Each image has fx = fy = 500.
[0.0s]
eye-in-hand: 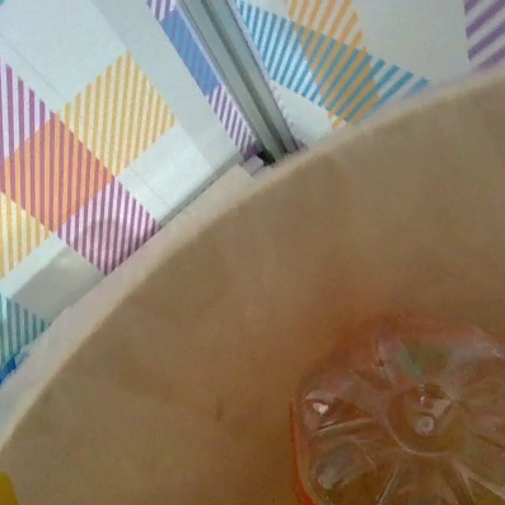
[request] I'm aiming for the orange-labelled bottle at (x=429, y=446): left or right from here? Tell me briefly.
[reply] From what I can see, right.
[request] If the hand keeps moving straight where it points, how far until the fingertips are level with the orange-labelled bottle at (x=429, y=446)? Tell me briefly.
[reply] Roughly 3.2 centimeters ahead of the tips.
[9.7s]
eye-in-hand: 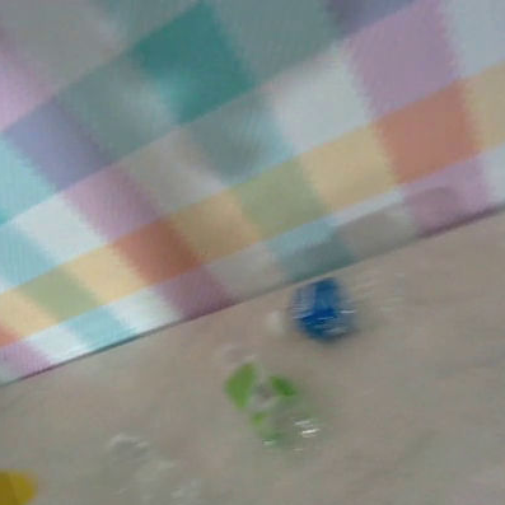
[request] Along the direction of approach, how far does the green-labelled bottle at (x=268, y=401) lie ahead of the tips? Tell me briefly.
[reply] 33.6 centimeters more.
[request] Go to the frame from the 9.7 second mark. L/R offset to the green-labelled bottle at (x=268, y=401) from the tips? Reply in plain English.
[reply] 1.0 centimeters right to line up with the green-labelled bottle at (x=268, y=401).
